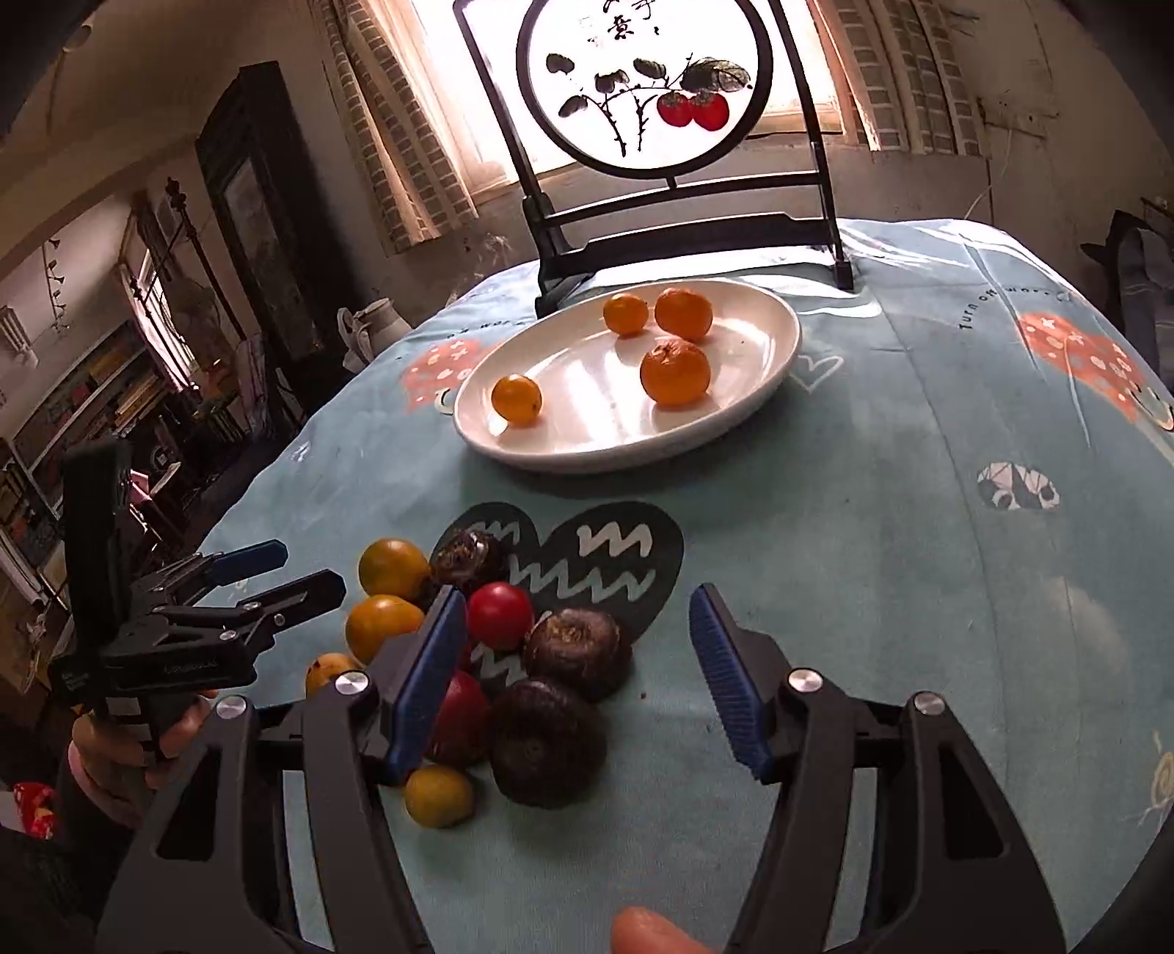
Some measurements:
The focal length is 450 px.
Q: To grasp the small orange fruit @ (674,372), what opening width is needed (meters)?
A: The real-world width of the small orange fruit @ (674,372) is close to 0.043 m.
Q: The dark brown wrinkled fruit @ (548,743) is how far from the camera (meters)?
A: The dark brown wrinkled fruit @ (548,743) lies at roughly 0.131 m from the camera.
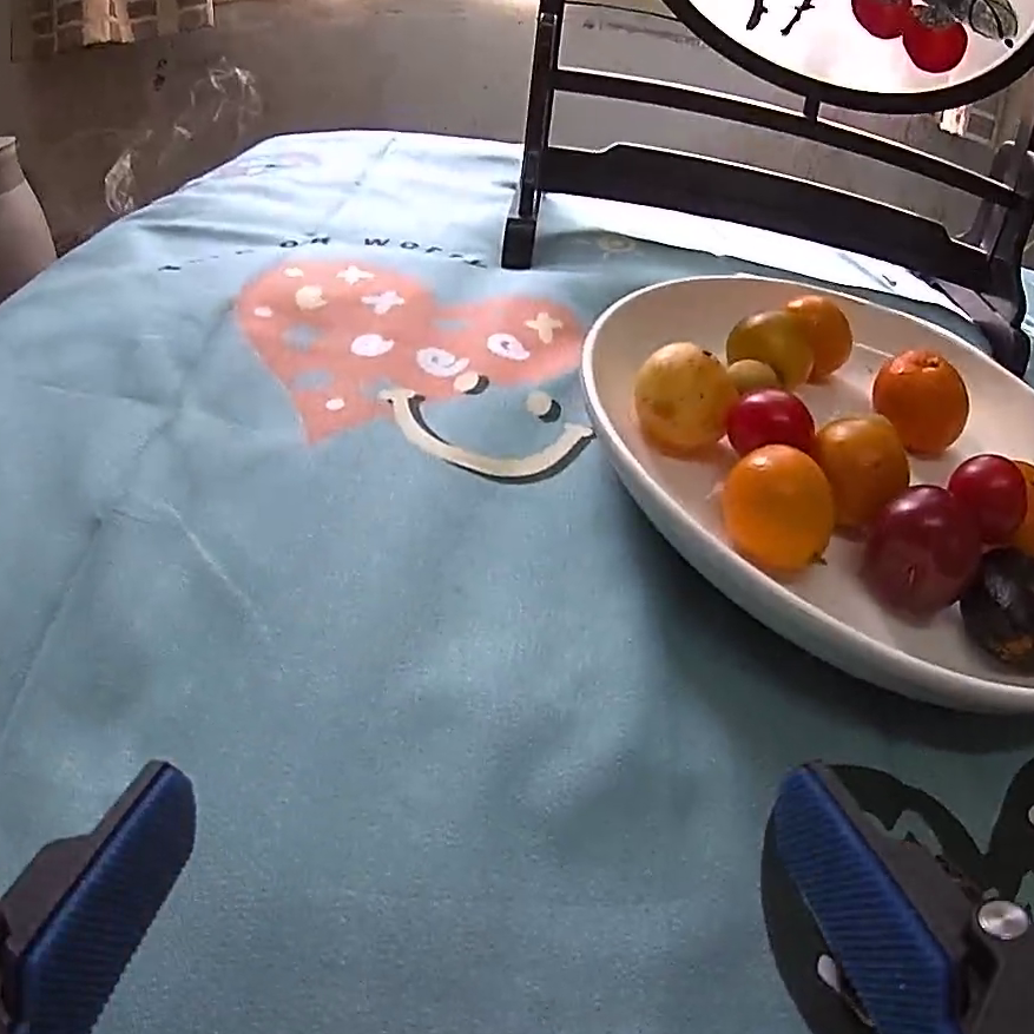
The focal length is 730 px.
Q: To grasp the yellow-green fruit @ (682,388), what opening width is needed (meters)?
A: The real-world width of the yellow-green fruit @ (682,388) is close to 0.035 m.
Q: The yellow-green fruit @ (682,388) is how far from the camera (meters)?
A: The yellow-green fruit @ (682,388) lies at roughly 0.237 m from the camera.
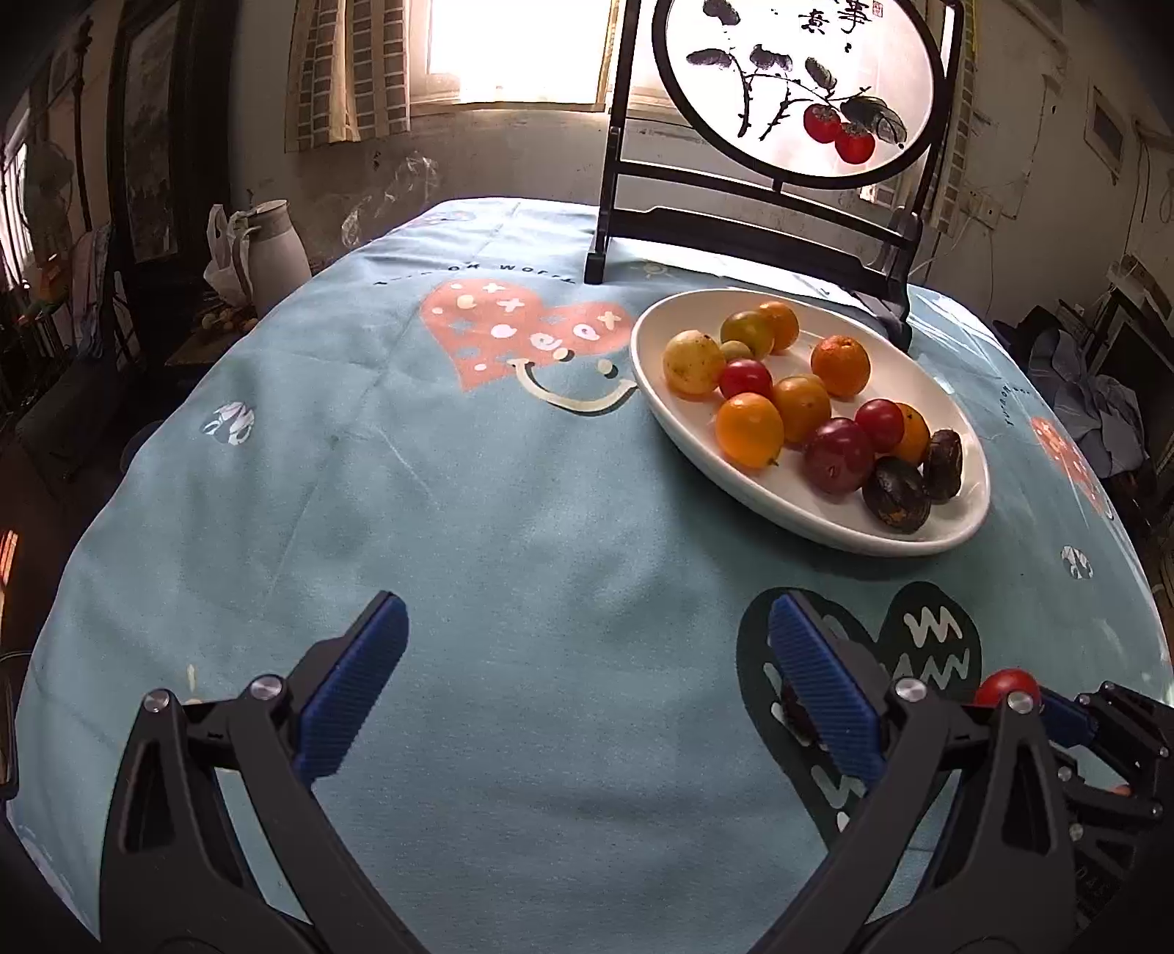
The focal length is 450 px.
Q: To grasp the pale yellow fruit @ (695,362), what opening width is needed (meters)?
A: The real-world width of the pale yellow fruit @ (695,362) is close to 0.035 m.
Q: The white plate is how far from the camera (meters)?
A: The white plate lies at roughly 0.313 m from the camera.
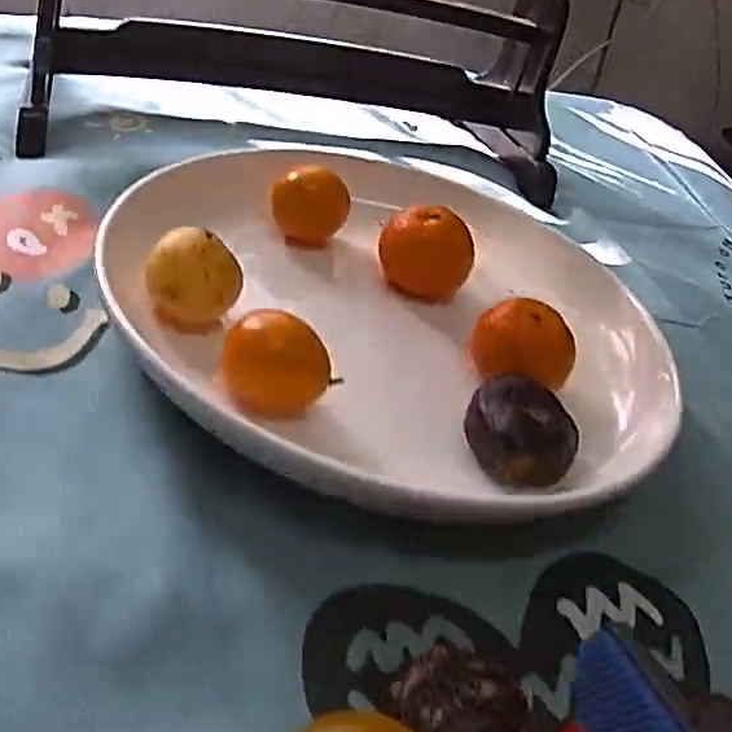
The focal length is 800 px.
Q: To grasp the dark fruit @ (520,433), what opening width is needed (meters)?
A: The real-world width of the dark fruit @ (520,433) is close to 0.045 m.
Q: The white oval plate is how far from the camera (meters)?
A: The white oval plate lies at roughly 0.288 m from the camera.
